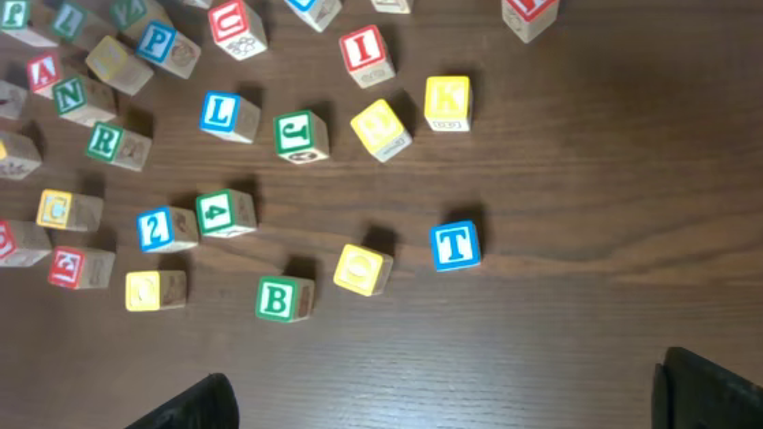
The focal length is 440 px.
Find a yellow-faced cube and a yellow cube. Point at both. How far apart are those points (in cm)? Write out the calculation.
Yellow-faced cube: at (447, 92), depth ≈ 31.0 cm
Yellow cube: at (362, 272), depth ≈ 31.2 cm
Gap across the image ≈ 14.0 cm
Depth gap = 31.2 - 31.0 = 0.2 cm
Distance = √(gap across the image² + depth gap²) = √(14.0² + 0.2²) = 14.0 cm
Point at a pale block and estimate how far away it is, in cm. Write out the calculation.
Location: (25, 245)
Opposite edges: (25, 222), (25, 267)
Size in pixels = 267 - 222 = 45 px
True size ≈ 4.1 cm
Depth = focal length · true size / size in pixels = 440 · 4.1 / 45 = 40.1 cm
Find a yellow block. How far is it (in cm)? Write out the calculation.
Location: (377, 126)
Opposite edges: (360, 138), (394, 114)
Size in pixels = √((394 - 360)² + (138 - 114)²) = 42 px
True size ≈ 2.9 cm
Depth = focal length · true size / size in pixels = 440 · 2.9 / 42 = 30.4 cm
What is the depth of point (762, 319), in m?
0.292
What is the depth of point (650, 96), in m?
0.315
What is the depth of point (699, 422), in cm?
8.1
